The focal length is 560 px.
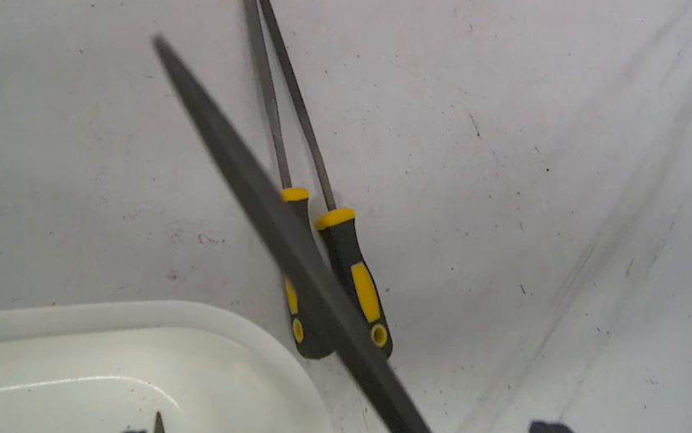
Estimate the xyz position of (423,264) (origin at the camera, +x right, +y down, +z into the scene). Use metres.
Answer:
(0.037, 0.020, 0.280)

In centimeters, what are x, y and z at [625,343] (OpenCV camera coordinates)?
(17.3, 7.0, 37.0)

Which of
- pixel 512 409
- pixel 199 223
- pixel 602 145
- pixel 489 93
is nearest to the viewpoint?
pixel 199 223

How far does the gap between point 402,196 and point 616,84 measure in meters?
0.240

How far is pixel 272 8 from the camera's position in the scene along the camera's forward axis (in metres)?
0.249

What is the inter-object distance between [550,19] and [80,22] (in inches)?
12.49

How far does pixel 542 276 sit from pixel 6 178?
0.901 ft

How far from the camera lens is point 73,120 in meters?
0.193

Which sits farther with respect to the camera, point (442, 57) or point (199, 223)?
point (442, 57)

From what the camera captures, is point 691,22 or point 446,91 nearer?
point 446,91

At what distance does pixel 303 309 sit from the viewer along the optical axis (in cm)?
23.4

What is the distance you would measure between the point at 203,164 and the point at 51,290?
0.068 metres

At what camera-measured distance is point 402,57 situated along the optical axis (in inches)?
11.65

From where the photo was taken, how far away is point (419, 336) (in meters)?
0.272

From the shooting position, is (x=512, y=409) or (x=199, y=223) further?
(x=512, y=409)

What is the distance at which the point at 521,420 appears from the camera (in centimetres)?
30.3

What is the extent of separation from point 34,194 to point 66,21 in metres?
0.062

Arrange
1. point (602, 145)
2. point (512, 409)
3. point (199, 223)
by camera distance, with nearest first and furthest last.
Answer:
point (199, 223) < point (512, 409) < point (602, 145)

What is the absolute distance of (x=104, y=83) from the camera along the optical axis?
20.1cm

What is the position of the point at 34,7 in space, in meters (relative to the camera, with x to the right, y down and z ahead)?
(-0.113, -0.071, 0.189)

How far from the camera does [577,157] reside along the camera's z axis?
37.7cm

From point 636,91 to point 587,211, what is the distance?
0.428 feet

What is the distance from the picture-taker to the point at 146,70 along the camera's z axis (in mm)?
211
